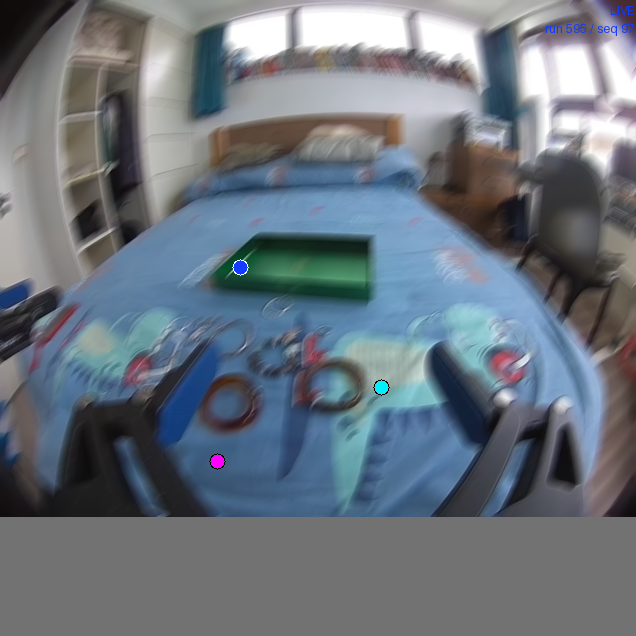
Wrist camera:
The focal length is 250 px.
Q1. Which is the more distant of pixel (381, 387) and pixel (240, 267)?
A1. Pixel (240, 267), I'd say.

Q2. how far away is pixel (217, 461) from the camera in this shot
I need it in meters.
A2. Around 0.180 metres.

